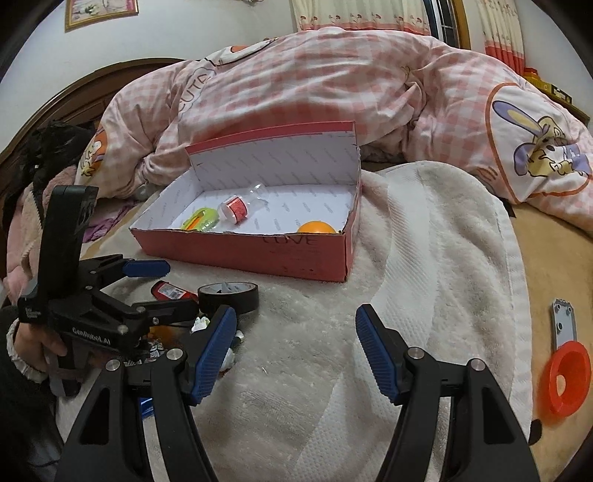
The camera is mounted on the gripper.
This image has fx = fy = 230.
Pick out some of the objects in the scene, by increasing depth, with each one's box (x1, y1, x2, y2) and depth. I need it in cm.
1. black tape roll: [198, 282, 259, 318]; 15.6 cm
2. red cardboard box: [130, 122, 361, 282]; 19.0 cm
3. orange ball: [298, 221, 336, 234]; 19.0 cm
4. clear plastic bottle: [218, 182, 268, 225]; 26.2 cm

